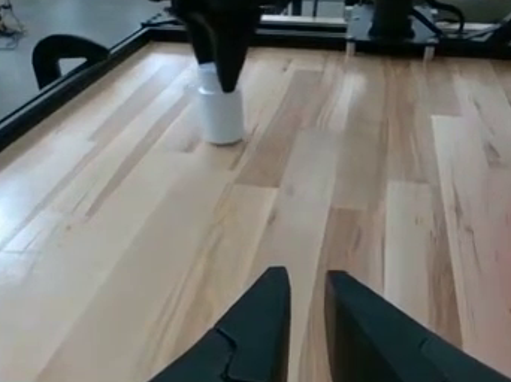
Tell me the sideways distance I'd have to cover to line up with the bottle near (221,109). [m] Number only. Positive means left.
0.054
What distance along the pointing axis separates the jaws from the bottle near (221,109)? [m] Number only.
0.359
